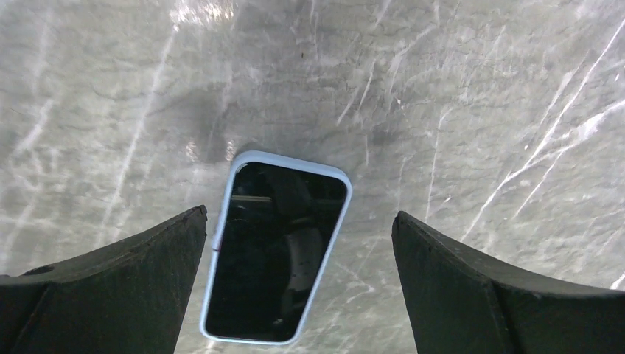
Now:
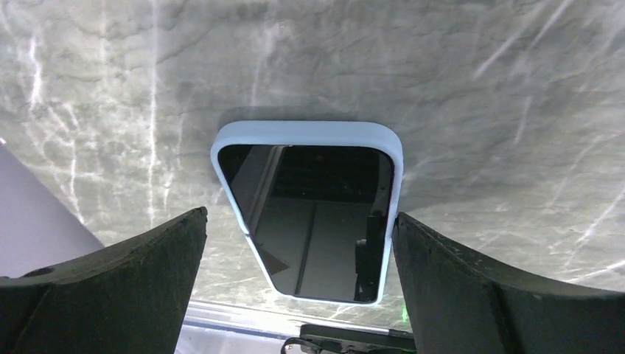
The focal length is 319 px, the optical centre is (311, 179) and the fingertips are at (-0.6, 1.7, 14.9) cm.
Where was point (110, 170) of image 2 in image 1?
[66, 214]
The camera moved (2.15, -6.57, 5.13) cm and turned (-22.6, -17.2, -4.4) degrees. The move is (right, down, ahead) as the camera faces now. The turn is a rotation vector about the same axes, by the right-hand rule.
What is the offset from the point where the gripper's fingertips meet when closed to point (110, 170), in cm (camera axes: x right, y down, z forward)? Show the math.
Match in image 1: (66, 214)
Lens distortion: small
Without the rotation = (66, 214) rotated by (22.6, 17.2, 4.4) degrees = (190, 76)
Parallax in y = 76 - 170 = -94 px
Pixels from centre = 76 - 179 = -103 px
Depth = (focal length * move down - pixels from centre * move ahead) / parallax = (319 * (-6.57) - (-103) * 5.13) / (-94) = (-2095.83 - (-528.39)) / (-94) = -1567.44 / (-94) = 16.7 cm
Right of the camera: about -10.7 cm
Down from the camera: about -0.4 cm
Offset = (right, down, depth) - fingertips = (-10.7, -0.4, 16.7) - (-0.6, 1.7, 14.9) = (-10.1, -2.1, 1.8) cm
If I closed now, would that point be between the fingertips? no
